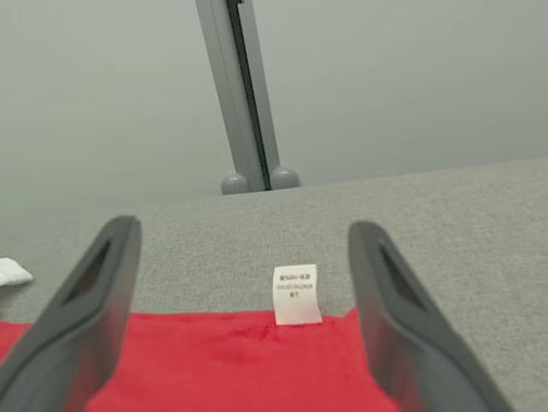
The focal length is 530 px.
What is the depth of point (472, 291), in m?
0.28
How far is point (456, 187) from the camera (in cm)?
39.1
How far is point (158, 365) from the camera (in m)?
0.27
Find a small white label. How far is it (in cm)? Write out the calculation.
Location: (294, 278)
Edges: (293, 265), (298, 325)
Size in the image = √((298 − 293)² + (325 − 265)²) = 60 px
Real size ≈ 3.1 cm
Distance = focal length × real size ÷ size in the image = 530 × 3.1 ÷ 60 = 27.4 cm
